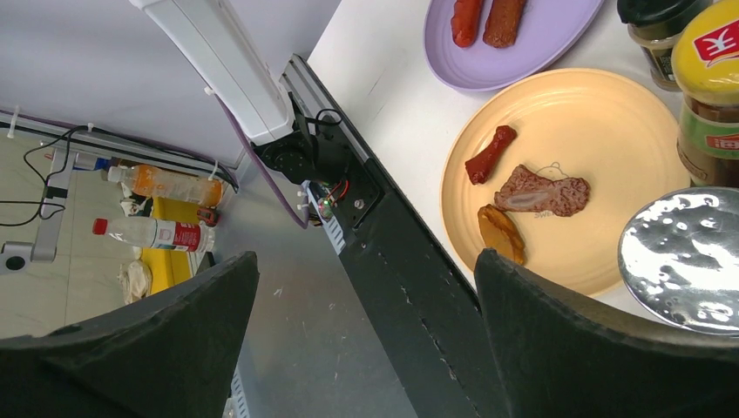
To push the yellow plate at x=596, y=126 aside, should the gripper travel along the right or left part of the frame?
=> right
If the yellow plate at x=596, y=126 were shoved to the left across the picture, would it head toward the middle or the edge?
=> the middle
